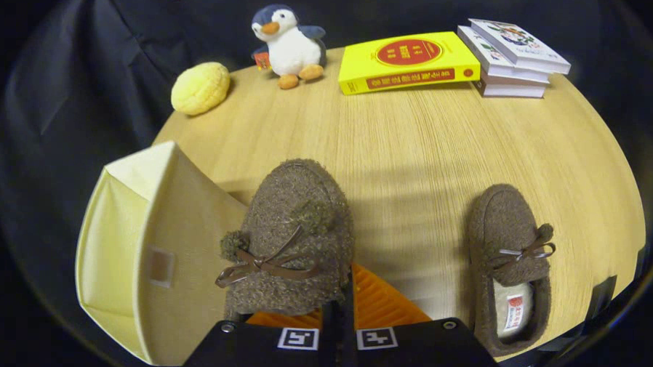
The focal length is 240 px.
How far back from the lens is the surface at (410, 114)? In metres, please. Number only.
0.358

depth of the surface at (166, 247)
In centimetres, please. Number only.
15.6

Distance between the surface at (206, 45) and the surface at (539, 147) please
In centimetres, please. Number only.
104.6

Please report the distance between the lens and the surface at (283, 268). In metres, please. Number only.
0.108

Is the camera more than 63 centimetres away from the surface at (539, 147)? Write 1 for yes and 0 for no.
0

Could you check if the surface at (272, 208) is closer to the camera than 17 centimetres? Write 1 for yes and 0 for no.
1

